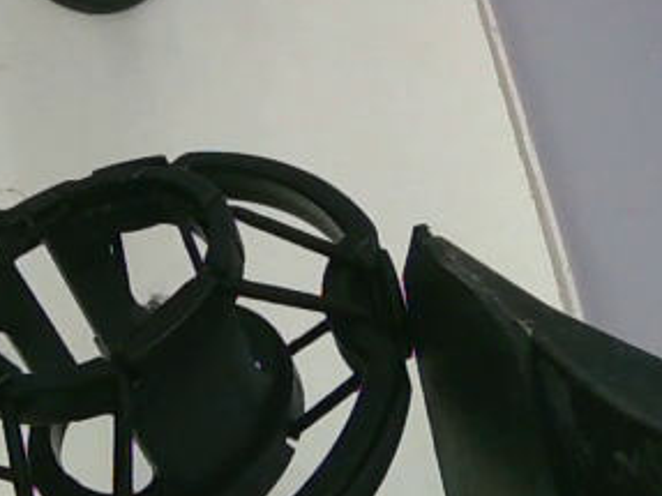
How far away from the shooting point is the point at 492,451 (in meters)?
0.113

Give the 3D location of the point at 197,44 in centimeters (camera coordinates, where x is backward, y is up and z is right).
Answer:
(-59.8, 13.7, -9.0)

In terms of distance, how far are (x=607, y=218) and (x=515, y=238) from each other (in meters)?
0.067

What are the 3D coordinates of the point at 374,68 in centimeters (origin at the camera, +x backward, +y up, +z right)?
(-66.8, 13.3, 3.2)

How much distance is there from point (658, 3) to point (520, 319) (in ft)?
1.875

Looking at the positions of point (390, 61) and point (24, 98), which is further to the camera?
point (390, 61)

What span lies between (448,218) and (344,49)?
143 mm

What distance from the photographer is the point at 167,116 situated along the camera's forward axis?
578mm

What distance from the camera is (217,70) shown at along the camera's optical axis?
0.603 metres

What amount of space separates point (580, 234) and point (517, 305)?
2.051 ft

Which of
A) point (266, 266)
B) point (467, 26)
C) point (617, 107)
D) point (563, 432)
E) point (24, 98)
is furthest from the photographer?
point (467, 26)

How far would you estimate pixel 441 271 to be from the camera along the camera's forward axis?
132 mm

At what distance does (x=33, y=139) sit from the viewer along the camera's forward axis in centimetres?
53.1

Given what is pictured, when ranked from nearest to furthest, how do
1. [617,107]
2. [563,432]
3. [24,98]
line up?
[563,432] < [24,98] < [617,107]

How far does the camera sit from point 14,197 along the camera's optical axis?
1.705 feet

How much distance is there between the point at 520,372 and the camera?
0.101 metres

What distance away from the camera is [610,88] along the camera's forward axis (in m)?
0.667

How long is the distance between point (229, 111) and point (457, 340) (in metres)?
0.495

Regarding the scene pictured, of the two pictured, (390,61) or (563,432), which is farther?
(390,61)

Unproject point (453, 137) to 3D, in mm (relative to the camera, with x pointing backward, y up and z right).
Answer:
(-691, 84, 90)

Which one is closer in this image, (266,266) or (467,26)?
(266,266)

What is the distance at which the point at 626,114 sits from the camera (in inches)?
26.01

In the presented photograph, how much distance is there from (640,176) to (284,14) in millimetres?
273
